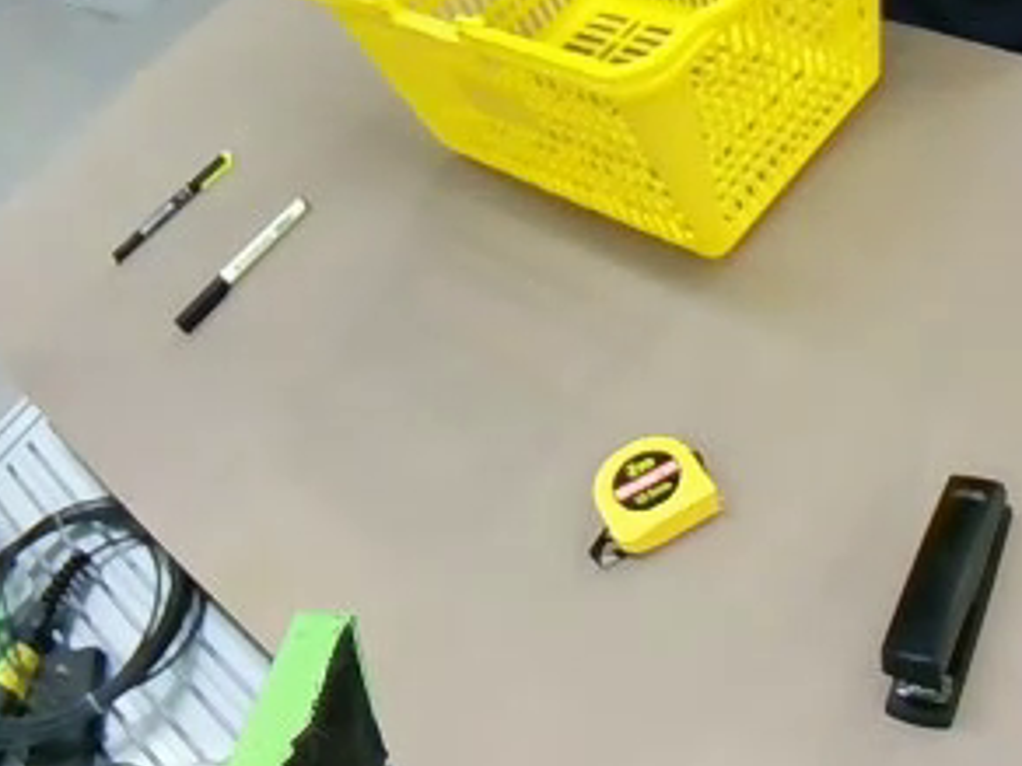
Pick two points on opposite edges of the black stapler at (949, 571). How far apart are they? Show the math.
True span ≈ 12.0 cm
Edge pixels: (907, 722), (975, 480)
Apparent span = √((975 - 907)² + (722 - 480)²) = 251 px
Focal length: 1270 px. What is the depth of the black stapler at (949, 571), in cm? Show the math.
Distance = focal length · true span / apparent span = 1270 · 12.0 / 251 = 60.7 cm
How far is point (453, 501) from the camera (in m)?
0.721
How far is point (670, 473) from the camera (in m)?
0.669
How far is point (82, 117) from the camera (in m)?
2.864
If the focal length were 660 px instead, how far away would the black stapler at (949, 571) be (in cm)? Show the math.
Distance = focal length · true span / apparent span = 660 · 12.0 / 251 = 31.6 cm
